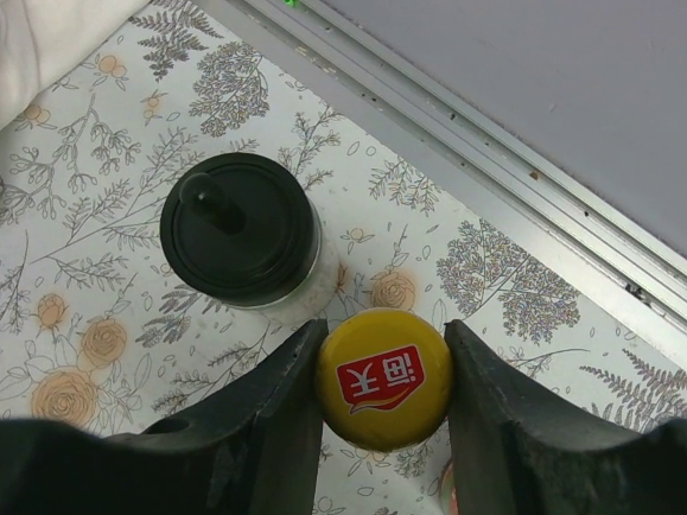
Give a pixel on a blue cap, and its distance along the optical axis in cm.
No blue cap in this image
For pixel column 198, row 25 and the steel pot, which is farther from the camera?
No steel pot visible
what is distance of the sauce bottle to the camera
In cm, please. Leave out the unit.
11.4
